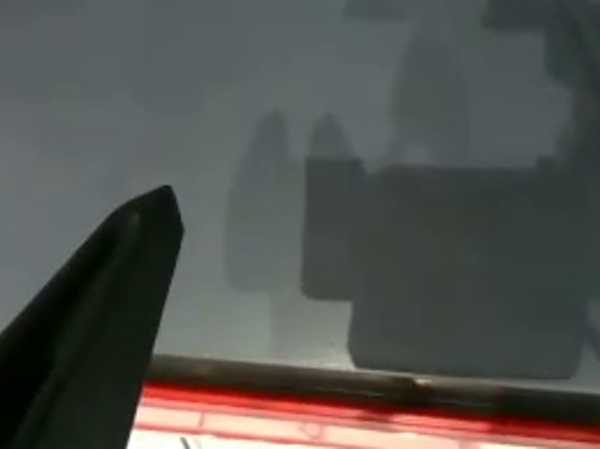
### Estimate the distance from the camera to the surface at (313, 271).
20.4 centimetres

### Camera-to-surface at (15, 197) range?
22.6 centimetres

### Is the surface at (300, 357) less than 40 centimetres away from where the picture was taken?
yes

### Estimate how far the surface at (205, 24) lies from the surface at (404, 350) in the physical scene.
10.5 centimetres

### Between the surface at (154, 33) and the surface at (191, 112), how far is it?
2.5 centimetres

